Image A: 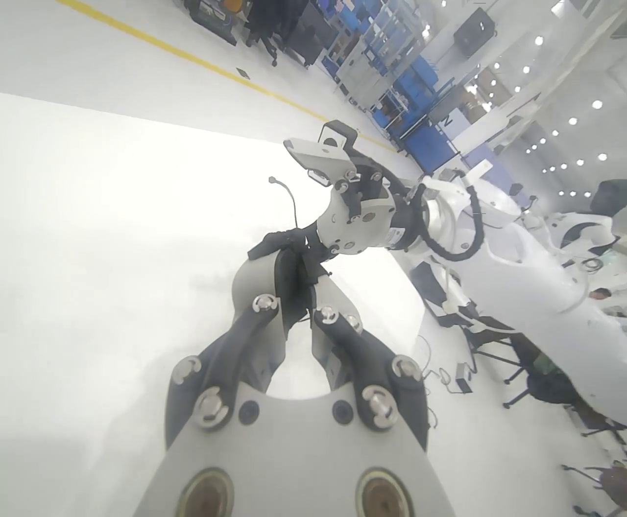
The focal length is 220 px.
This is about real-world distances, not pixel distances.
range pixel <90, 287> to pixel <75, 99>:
1.3m.
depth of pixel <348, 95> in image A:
4.4m.
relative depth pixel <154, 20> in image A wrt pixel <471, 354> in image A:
-0.7m.
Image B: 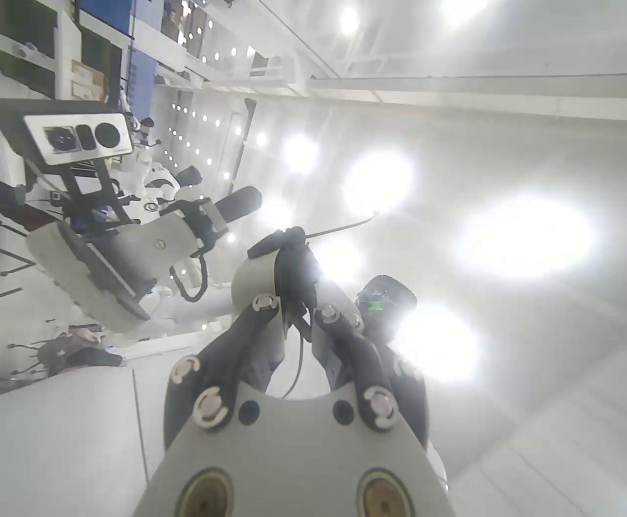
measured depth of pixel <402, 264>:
3.5m.
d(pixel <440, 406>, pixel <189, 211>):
4.5m.
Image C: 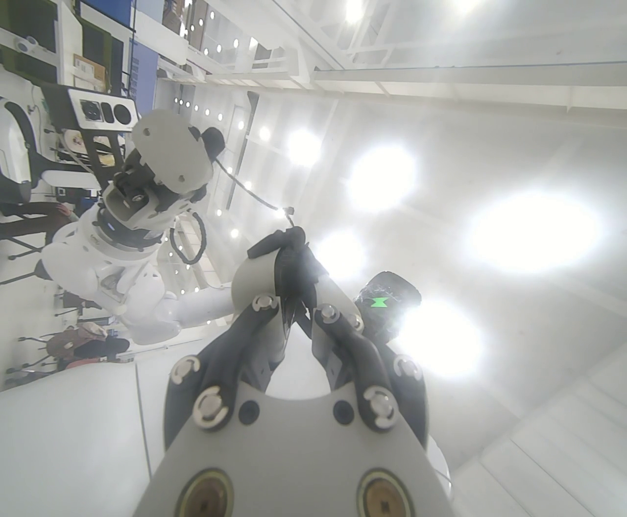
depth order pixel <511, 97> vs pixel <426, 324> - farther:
Pixel <426, 324>.
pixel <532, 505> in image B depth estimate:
2.7m.
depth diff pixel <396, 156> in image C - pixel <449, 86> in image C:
0.7m.
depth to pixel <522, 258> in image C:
2.8m.
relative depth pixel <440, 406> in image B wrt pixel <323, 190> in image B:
-1.1m.
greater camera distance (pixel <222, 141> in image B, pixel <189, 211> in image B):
Pixel <222, 141> in image B.
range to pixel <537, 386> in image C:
2.8m.
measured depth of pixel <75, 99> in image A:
1.0m.
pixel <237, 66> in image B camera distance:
5.2m.
